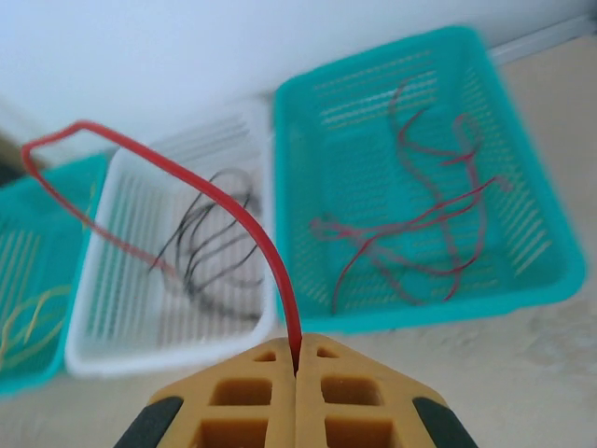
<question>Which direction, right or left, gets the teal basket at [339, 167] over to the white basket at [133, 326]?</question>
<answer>left</answer>
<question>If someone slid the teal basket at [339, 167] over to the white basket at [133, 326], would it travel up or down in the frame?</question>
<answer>down</answer>
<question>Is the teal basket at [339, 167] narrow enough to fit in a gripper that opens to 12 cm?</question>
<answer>no</answer>
